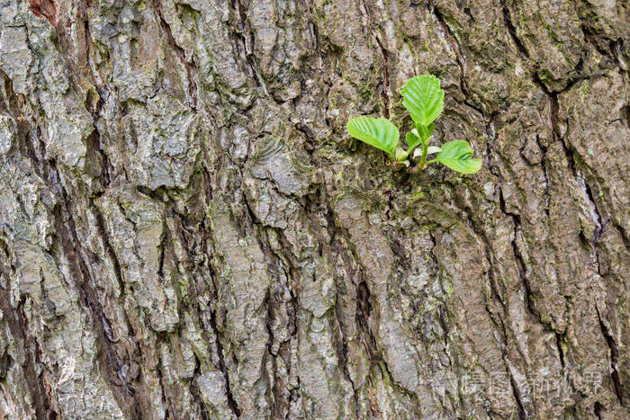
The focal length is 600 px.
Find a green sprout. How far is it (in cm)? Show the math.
Pixel: (420, 132)
Endpoints: (353, 118), (481, 159)
Apparent span = √((481 - 353)² + (159 - 118)²) = 134 px
Real span ≈ 7.4 cm
Depth = focal length × real span / apparent span = 600 × 7.4 / 134 = 33.1 cm
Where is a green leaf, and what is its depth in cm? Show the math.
Pixel: (374, 132)
Endpoints: (347, 121), (397, 141)
Apparent span = √((397 - 347)² + (141 - 121)²) = 54 px
Real span ≈ 3.0 cm
Depth = focal length × real span / apparent span = 600 × 3.0 / 54 = 33.3 cm
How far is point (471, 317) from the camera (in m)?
0.357
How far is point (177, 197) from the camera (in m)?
0.353
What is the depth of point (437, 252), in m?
0.359
